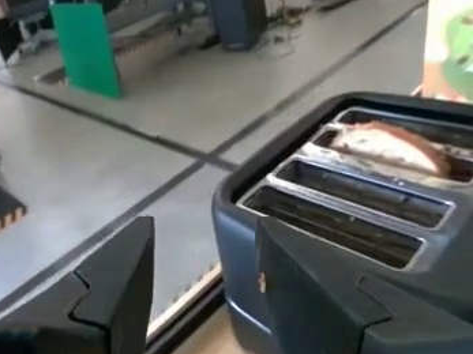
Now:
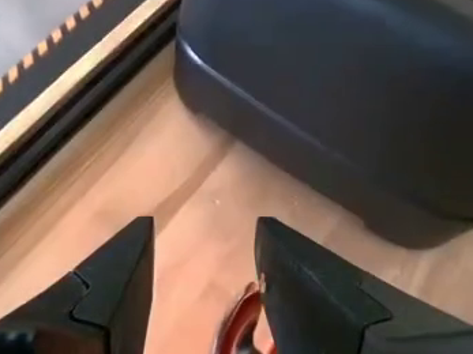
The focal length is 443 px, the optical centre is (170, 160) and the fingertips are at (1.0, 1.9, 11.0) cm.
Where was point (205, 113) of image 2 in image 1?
[253, 351]
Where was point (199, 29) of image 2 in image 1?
[232, 288]
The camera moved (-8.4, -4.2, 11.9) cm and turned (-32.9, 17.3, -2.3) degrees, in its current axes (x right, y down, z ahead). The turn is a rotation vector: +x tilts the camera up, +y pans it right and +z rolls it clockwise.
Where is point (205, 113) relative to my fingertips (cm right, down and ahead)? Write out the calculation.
Same point in image 1: (253, 351)
Lens distortion: small
With the camera's turn undone = (253, 351) rotated by (32.9, -17.3, 2.3) degrees = (111, 83)
Shift in x = 111 - 205 = -94 px
Pixels from centre = 111 - 170 = -59 px
Depth = (focal length * move right - pixels from centre * move ahead) / shift = (443 * (-8.4) - (-59) * 11.9) / (-94) = (-3721.2 - (-702.1)) / (-94) = -3019.1 / (-94) = 32.1 cm
Right of the camera = (x - centre x) * depth / focal length = (205 - 170) * 32.1 / 443 = 2.5 cm
Down from the camera = (y - centre y) * depth / focal length = (113 - 160) * 32.1 / 443 = -3.4 cm
Offset = (right, down, depth) - fingertips = (2.5, -3.4, 32.1) - (1.0, 1.9, 11.0) = (1.5, -5.3, 21.1) cm
Between the fingers? no
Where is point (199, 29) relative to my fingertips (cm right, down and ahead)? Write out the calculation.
Same point in image 1: (232, 288)
Lens distortion: small
With the camera's turn undone = (232, 288) rotated by (32.9, -17.3, 2.3) degrees = (93, 24)
Shift in x = 93 - 199 = -106 px
Pixels from centre = 93 - 170 = -77 px
Depth = (focal length * move right - pixels from centre * move ahead) / shift = (443 * (-8.4) - (-77) * 11.9) / (-106) = (-3721.2 - (-916.3)) / (-106) = -2804.9 / (-106) = 26.5 cm
Right of the camera = (x - centre x) * depth / focal length = (199 - 170) * 26.5 / 443 = 1.7 cm
Down from the camera = (y - centre y) * depth / focal length = (29 - 160) * 26.5 / 443 = -7.8 cm
Offset = (right, down, depth) - fingertips = (1.7, -7.8, 26.5) - (1.0, 1.9, 11.0) = (0.7, -9.7, 15.5) cm
Between the fingers? no
